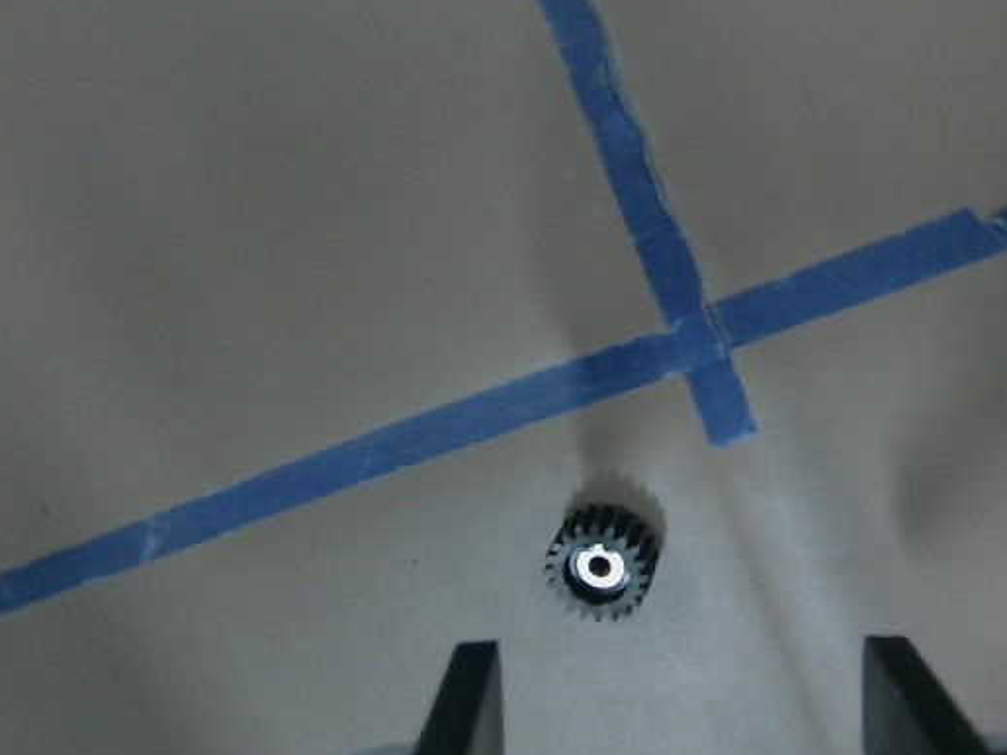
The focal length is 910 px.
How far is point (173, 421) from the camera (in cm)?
20.4
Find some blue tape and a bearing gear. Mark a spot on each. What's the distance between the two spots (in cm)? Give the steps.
Blue tape: at (722, 419), depth ≈ 18.0 cm
Bearing gear: at (601, 556), depth ≈ 18.9 cm
Gap across the image ≈ 3.8 cm
Depth gap = 18.9 - 18.0 = 0.9 cm
Straight-line distance = √(gap across the image² + depth gap²) = √(3.8² + 0.9²) = 3.9 cm
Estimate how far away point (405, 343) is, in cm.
18.9
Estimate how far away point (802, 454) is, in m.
0.178
